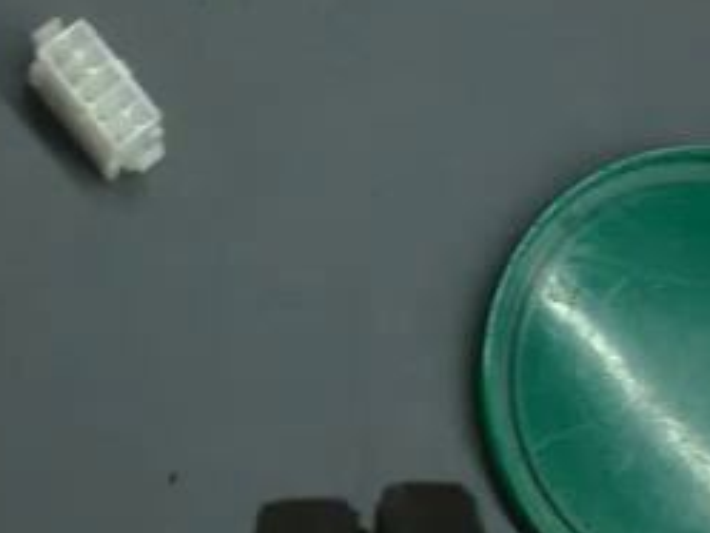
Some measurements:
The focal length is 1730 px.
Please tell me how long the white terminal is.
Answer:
32 millimeters
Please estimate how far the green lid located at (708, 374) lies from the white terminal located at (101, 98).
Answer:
122 millimeters
